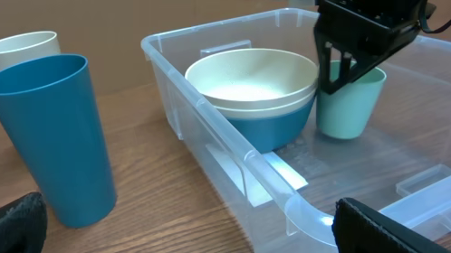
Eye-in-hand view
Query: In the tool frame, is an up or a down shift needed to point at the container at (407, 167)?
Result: Down
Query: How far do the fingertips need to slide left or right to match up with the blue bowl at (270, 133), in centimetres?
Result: 9 centimetres to the right
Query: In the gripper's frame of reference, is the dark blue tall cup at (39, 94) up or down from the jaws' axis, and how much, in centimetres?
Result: 2 centimetres down
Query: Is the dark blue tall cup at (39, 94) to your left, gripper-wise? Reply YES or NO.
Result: YES
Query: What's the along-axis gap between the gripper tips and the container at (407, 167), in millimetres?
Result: About 196 millimetres
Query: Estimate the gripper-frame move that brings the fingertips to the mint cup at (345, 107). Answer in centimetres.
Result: 18 centimetres to the right, 8 centimetres down and 24 centimetres forward
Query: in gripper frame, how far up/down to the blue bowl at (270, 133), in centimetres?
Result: 11 centimetres down
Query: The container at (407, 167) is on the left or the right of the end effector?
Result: Right
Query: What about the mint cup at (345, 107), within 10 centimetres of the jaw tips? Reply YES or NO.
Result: NO
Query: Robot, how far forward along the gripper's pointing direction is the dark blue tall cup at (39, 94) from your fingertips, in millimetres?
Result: About 138 millimetres
